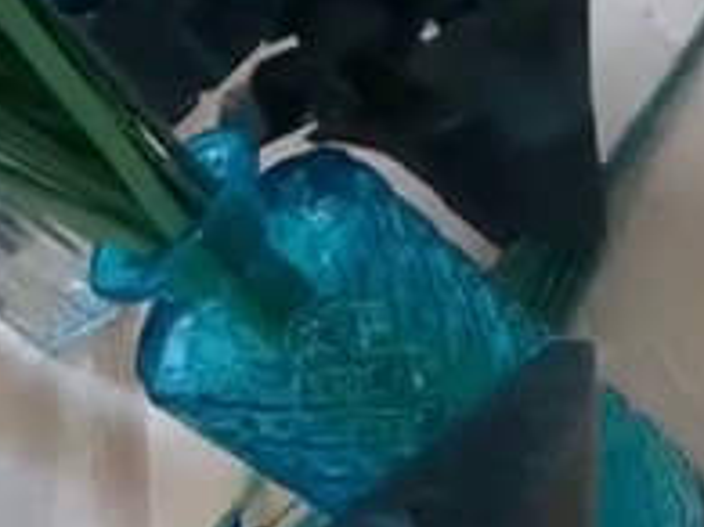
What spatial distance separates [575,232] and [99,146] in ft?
0.56

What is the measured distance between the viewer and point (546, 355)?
0.10 meters

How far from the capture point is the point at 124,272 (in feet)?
0.67

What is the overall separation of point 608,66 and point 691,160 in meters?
0.07

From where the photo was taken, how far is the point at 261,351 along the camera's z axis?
204mm

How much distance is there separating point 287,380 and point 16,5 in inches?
2.85

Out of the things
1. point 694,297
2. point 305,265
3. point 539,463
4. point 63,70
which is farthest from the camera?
point 694,297

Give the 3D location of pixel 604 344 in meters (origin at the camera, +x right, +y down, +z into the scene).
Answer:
(0.067, 0.022, 0.307)

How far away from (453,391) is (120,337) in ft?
1.07

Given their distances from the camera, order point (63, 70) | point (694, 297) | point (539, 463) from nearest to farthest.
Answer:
point (539, 463) → point (63, 70) → point (694, 297)

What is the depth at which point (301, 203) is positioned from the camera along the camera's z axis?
0.682 feet

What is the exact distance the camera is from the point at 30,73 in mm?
184

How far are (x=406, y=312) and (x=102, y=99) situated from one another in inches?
2.41

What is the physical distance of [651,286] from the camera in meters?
0.31

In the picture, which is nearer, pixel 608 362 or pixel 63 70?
pixel 63 70

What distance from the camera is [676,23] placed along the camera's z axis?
0.37 metres

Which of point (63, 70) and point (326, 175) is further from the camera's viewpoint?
point (326, 175)

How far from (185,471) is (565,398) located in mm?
344

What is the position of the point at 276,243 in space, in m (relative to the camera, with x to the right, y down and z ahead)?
(-0.011, -0.004, 0.204)

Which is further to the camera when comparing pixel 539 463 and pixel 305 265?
pixel 305 265

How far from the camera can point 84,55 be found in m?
0.19

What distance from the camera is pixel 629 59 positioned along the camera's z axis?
379mm

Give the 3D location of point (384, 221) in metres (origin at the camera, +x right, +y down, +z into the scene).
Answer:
(0.006, -0.007, 0.211)
